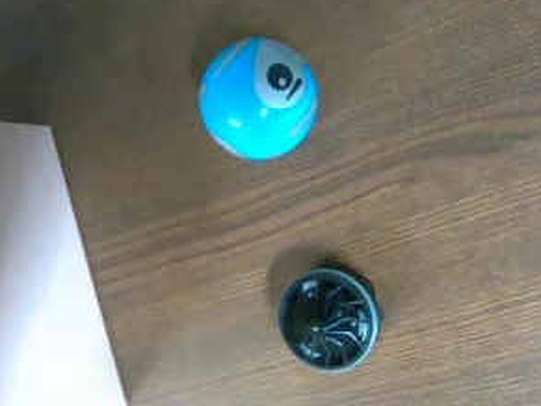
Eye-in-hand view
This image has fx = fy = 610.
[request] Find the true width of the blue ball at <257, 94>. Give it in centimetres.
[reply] I'd say 5.7 cm.
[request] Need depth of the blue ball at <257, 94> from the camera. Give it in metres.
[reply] Close to 0.281 m.
